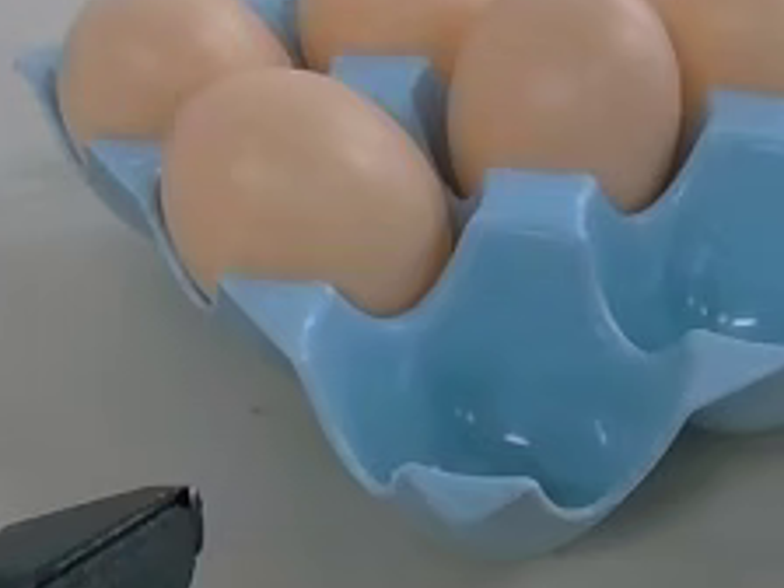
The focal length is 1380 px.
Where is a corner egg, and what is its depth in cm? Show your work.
Pixel: (572, 82)
Edge pixels: (457, 75), (681, 95)
Apparent span = sqrt((681 - 457)^2 + (95 - 75)^2) = 225 px
Real span ≈ 3.5 cm
Distance = focal length * real span / apparent span = 1380 * 3.5 / 225 = 21.5 cm
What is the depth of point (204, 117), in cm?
19.5
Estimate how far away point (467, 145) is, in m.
0.218
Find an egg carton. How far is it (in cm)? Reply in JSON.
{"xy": [509, 411], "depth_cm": 19.4}
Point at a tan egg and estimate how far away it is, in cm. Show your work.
Pixel: (292, 176)
Edge pixels: (166, 167), (446, 208)
Apparent span = sqrt((446 - 166)^2 + (208 - 167)^2) = 283 px
Real span ≈ 4.0 cm
Distance = focal length * real span / apparent span = 1380 * 4.0 / 283 = 19.5 cm
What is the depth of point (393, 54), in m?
0.233
